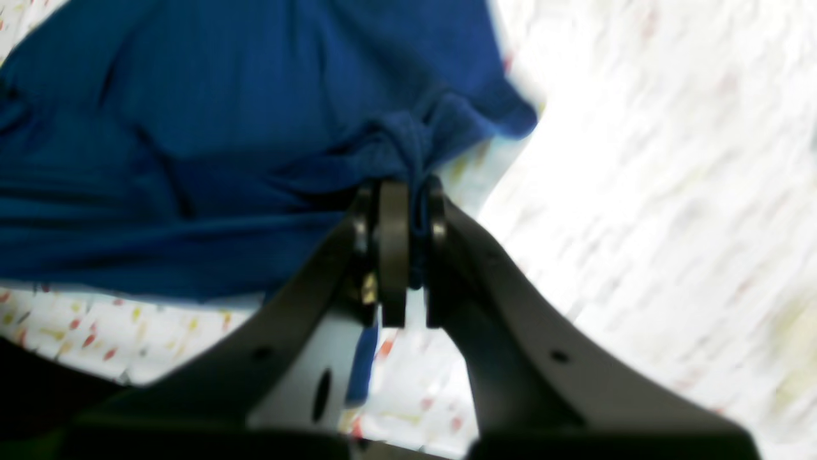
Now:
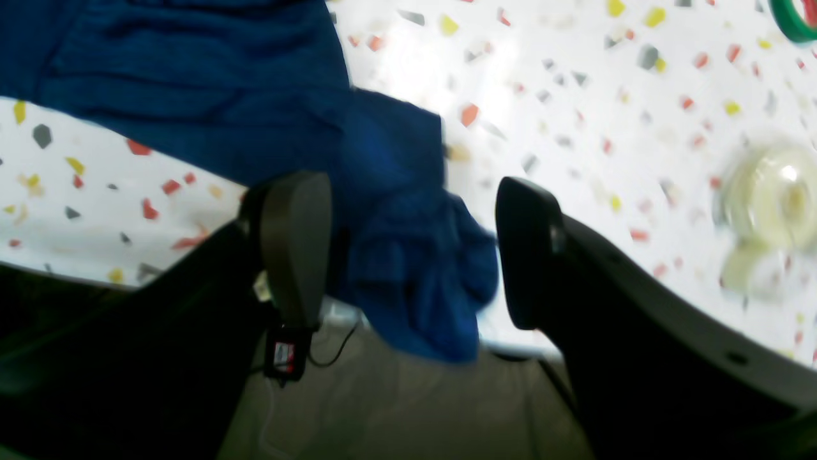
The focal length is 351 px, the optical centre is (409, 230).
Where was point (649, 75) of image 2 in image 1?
[679, 233]
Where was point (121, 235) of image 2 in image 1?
hidden
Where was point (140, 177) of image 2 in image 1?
hidden
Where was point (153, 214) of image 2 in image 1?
hidden
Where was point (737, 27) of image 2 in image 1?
[764, 186]
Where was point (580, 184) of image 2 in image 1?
[621, 328]
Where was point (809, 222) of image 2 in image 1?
out of view
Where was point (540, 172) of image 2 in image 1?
[581, 318]
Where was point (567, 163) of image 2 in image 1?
[606, 310]
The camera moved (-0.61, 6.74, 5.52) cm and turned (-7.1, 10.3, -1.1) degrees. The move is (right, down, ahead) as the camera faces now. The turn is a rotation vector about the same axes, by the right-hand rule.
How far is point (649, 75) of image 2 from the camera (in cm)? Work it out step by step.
In image 1: (679, 233)
Lens distortion: small
Without the rotation = (679, 233) rotated by (7.1, -10.3, 1.1) degrees = (591, 195)
Parallax in y = 195 - 75 = 120 px
Pixels from centre = 195 - 230 = -35 px
Depth = (focal length * move down - pixels from centre * move ahead) / parallax = (351 * 6.74 - (-35) * 5.52) / 120 = (2365.74 - (-193.2)) / 120 = 2558.94 / 120 = 21.3 cm
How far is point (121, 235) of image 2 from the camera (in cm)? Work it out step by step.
In image 1: hidden, so can't triangulate
Depth by eye: about 20.7 cm
